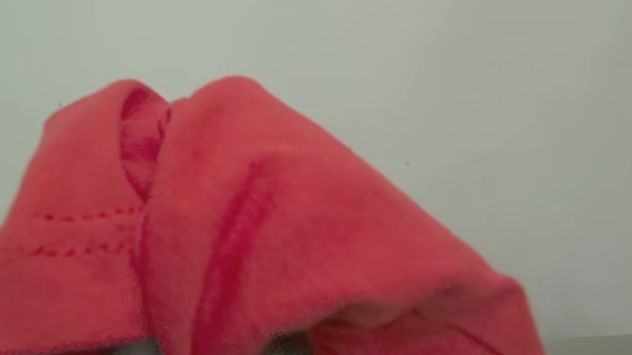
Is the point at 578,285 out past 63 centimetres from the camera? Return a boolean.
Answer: True
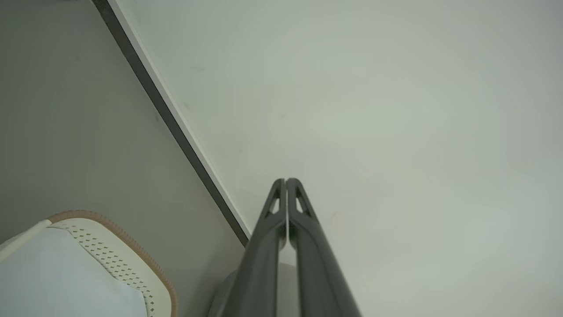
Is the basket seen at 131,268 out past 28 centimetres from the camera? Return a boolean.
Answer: True
